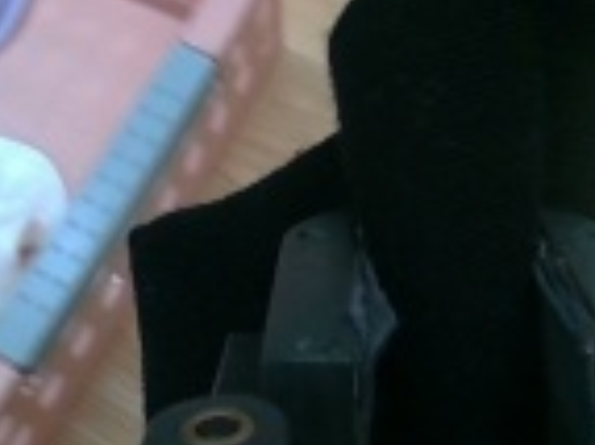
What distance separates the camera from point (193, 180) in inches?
10.69

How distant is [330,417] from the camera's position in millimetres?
75

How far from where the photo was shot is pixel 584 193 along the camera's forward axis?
11.8cm

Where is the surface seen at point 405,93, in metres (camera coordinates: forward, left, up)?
(0.094, -0.011, 0.013)

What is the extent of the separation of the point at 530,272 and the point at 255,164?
19.9 centimetres

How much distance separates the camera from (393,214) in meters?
0.094

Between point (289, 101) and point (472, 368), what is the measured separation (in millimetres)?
211

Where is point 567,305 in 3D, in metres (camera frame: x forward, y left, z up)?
(0.084, -0.026, -0.008)

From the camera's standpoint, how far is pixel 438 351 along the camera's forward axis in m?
0.092

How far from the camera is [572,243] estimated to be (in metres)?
0.096

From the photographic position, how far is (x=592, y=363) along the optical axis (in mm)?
75

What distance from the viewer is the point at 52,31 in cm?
30.7

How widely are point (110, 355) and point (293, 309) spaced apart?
19.3 centimetres

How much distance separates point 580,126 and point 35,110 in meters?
0.220

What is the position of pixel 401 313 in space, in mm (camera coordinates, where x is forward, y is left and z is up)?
(93, -11, -9)

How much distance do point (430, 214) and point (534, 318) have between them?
0.60 inches

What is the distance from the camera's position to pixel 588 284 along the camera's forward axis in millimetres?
86

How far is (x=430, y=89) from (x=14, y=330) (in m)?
0.119

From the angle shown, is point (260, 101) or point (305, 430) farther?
point (260, 101)
